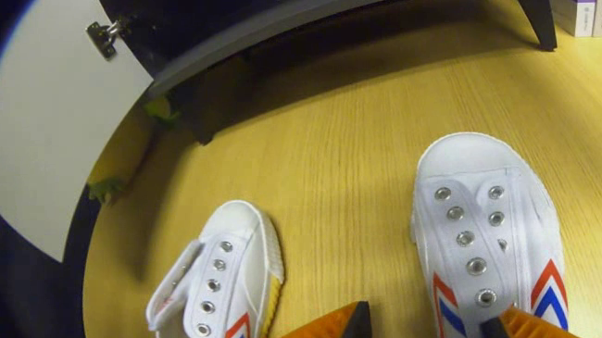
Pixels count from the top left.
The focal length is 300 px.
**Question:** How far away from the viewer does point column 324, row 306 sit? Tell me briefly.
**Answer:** Point column 324, row 306 appears at a camera distance of 194 mm.

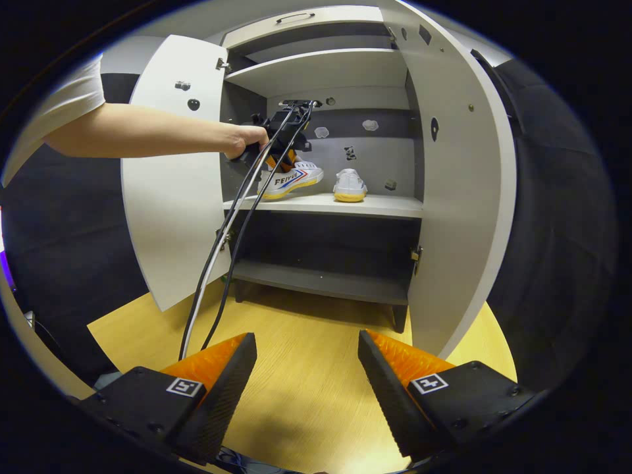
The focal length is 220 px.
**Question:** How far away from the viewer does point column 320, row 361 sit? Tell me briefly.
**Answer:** Point column 320, row 361 appears at a camera distance of 367 mm.

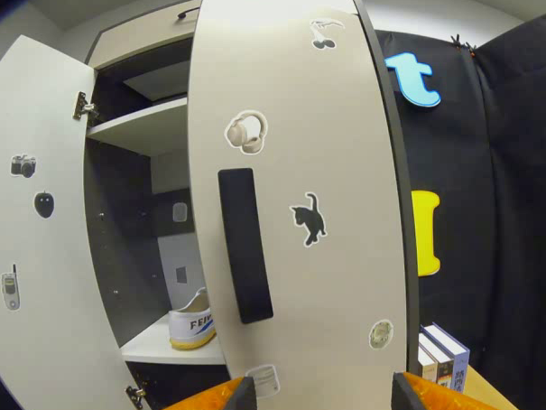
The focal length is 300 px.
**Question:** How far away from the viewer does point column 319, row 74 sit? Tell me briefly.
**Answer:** Point column 319, row 74 appears at a camera distance of 339 mm.

